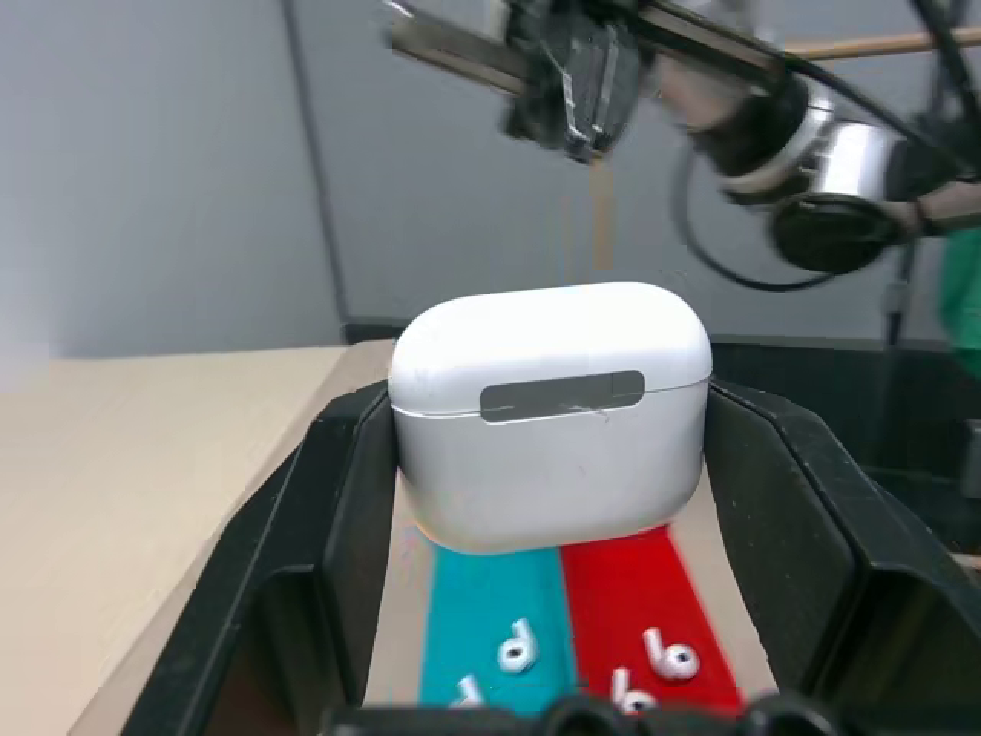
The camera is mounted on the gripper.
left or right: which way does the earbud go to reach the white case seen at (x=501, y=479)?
left

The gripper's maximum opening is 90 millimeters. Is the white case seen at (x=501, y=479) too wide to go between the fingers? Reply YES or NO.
NO

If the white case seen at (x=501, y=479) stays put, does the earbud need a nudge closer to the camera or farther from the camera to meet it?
closer

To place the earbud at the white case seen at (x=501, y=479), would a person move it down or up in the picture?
up

